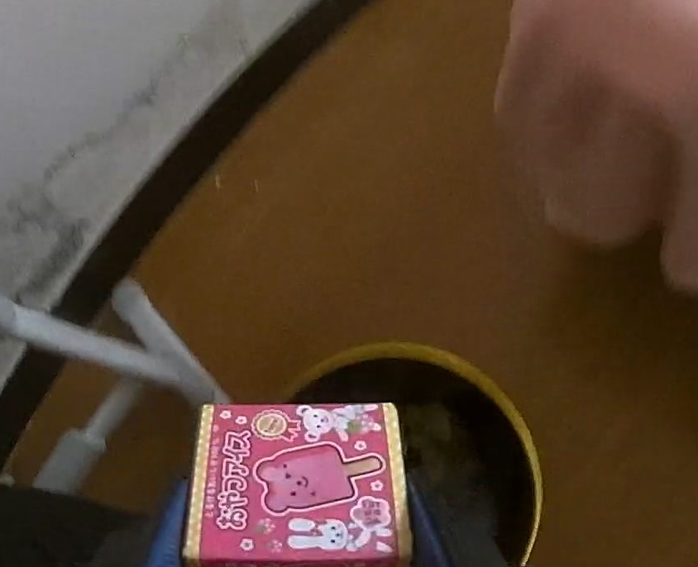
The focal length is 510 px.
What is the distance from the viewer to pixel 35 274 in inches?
30.81

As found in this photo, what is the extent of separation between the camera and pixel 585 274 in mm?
604

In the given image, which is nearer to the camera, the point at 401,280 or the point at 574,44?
the point at 574,44

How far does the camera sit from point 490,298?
2.097 feet

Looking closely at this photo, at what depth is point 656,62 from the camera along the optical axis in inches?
9.98

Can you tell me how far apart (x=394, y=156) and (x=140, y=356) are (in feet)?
1.571

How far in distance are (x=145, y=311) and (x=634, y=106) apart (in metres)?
0.779

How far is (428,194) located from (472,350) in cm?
24.0

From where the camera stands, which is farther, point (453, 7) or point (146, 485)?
point (453, 7)

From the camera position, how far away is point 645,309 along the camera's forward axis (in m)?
0.557

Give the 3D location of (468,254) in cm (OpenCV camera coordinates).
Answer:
(16.1, -4.1, 67.3)

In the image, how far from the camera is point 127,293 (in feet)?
2.819

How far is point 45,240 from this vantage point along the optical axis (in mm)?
765

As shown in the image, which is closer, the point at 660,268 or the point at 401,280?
the point at 660,268

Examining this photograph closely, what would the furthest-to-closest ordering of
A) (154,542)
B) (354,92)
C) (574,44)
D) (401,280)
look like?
(354,92) → (401,280) → (574,44) → (154,542)

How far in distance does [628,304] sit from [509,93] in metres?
0.337

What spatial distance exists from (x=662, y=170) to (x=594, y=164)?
0.212ft

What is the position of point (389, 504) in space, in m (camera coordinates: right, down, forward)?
(0.010, 0.049, 0.105)

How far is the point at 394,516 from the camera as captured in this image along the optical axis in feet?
0.338

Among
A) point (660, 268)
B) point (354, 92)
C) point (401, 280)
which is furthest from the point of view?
point (354, 92)

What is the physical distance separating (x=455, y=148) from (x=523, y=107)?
0.372 metres

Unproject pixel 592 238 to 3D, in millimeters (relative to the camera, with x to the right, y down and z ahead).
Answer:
(232, -49, 445)

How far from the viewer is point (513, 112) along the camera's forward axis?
0.392m
